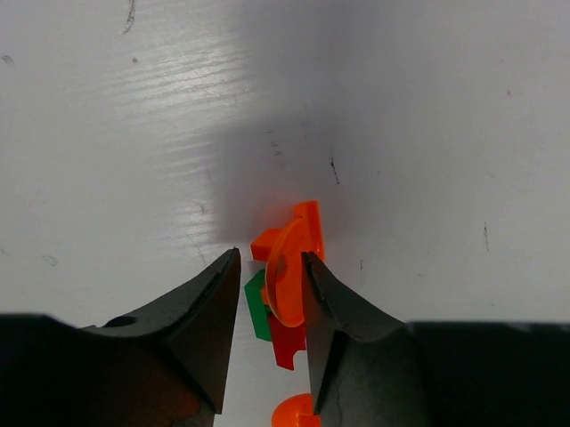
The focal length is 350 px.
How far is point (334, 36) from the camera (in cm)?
13.5
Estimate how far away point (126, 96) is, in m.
0.141
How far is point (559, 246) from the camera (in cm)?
17.6
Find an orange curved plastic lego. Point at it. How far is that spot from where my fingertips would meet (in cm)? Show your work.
Where the fingertips would meet: at (269, 257), depth ~ 14.9 cm
Orange curved plastic lego: at (280, 246), depth ~ 14.5 cm
Ahead = object depth - fingertip depth = 14.5 - 14.9 = -0.4 cm
Right of the fingertips ~ 0.4 cm
Down from the fingertips ~ -0.5 cm
Straight-line distance = sqrt(ahead**2 + right**2 + down**2) = sqrt((-0.4)**2 + 0.4**2 + (-0.5)**2) = 0.8 cm
